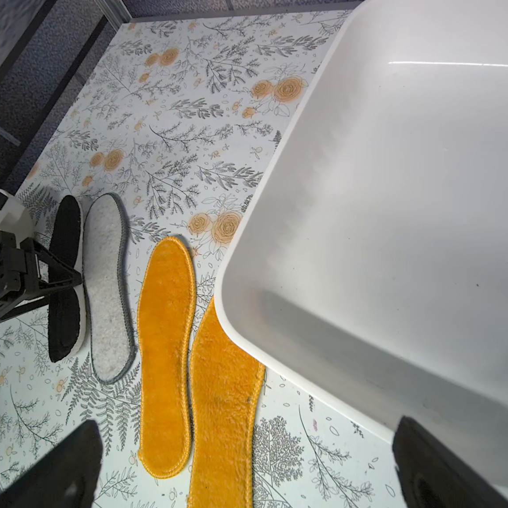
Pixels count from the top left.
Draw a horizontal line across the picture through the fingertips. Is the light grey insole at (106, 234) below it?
No.
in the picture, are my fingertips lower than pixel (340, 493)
No.
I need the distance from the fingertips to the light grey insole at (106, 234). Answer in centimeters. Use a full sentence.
The separation between the fingertips and the light grey insole at (106, 234) measures 38.6 cm.
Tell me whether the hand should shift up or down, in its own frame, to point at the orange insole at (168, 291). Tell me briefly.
Move down.
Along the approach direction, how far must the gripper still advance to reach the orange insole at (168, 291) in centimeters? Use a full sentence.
The forward distance from the fingertips along the gripper's axis to the orange insole at (168, 291) is 23.2 cm.
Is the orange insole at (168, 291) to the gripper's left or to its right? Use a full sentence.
To center on the orange insole at (168, 291), the arm must translate left.
